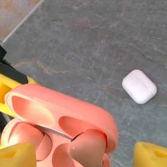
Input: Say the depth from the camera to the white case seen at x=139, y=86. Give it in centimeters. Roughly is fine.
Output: From where the picture was taken, the white case seen at x=139, y=86 is about 40 centimeters away.
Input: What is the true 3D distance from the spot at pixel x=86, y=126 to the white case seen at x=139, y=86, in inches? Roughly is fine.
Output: From the spot at pixel x=86, y=126 to the white case seen at x=139, y=86 it is 12 inches.
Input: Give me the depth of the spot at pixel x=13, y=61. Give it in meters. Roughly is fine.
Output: The spot at pixel x=13, y=61 has a depth from the camera of 0.60 meters.
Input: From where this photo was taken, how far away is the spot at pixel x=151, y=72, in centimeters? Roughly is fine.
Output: The camera sees the spot at pixel x=151, y=72 at a depth of 42 centimeters.
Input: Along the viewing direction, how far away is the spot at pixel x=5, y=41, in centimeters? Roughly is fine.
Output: Along the camera's viewing axis, the spot at pixel x=5, y=41 is 66 centimeters out.
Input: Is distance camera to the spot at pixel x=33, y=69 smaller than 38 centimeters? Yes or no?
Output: no
